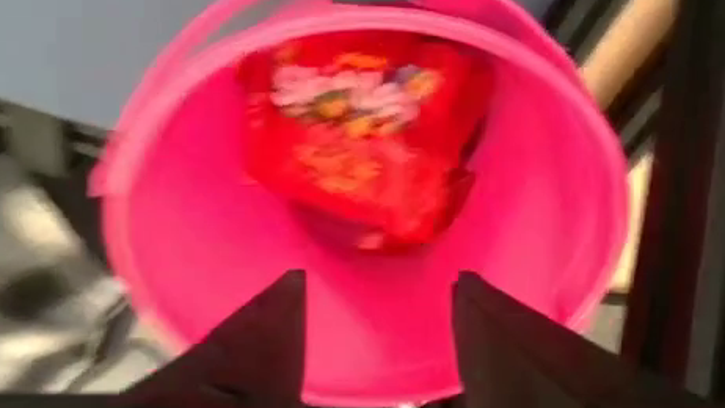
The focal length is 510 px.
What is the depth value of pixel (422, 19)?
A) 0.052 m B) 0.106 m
B
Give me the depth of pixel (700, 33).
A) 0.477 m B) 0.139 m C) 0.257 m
B
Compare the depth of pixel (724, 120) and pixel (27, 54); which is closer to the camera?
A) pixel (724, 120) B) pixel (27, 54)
A
